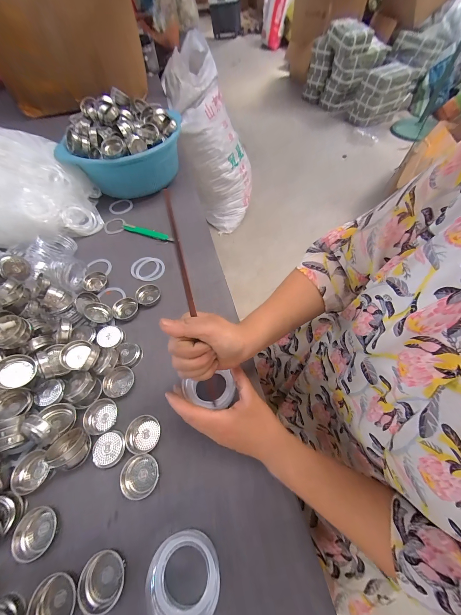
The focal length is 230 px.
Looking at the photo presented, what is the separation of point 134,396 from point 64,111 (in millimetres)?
1260

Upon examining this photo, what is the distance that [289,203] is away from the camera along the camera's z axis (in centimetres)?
170.8

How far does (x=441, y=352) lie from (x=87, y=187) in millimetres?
714

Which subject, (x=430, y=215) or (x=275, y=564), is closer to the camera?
(x=430, y=215)

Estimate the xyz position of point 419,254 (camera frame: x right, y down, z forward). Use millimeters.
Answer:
(172, -48, 212)

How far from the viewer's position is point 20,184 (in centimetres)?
46.6

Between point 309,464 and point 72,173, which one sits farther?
point 72,173

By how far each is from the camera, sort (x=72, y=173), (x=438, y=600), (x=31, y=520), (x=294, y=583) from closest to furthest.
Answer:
(x=438, y=600) → (x=294, y=583) → (x=31, y=520) → (x=72, y=173)

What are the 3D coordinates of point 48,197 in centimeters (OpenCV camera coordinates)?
(-38.5, -23.1, 49.4)

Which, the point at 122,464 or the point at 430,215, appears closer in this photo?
the point at 430,215

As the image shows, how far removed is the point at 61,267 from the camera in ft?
1.383

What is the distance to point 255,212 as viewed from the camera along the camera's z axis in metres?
1.632

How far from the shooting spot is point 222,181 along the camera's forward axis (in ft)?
4.425

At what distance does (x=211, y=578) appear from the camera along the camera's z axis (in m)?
0.231

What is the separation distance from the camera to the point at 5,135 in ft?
1.699

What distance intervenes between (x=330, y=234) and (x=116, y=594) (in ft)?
1.543

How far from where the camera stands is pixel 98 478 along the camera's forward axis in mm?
292

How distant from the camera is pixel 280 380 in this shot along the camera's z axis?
48.9cm

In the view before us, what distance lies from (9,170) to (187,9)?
6.826 ft

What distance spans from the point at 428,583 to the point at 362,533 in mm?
50

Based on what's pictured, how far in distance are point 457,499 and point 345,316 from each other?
19.7 centimetres

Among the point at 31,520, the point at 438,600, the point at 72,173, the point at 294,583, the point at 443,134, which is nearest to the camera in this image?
the point at 438,600

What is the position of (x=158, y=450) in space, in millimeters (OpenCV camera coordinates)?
(-93, 186, 304)
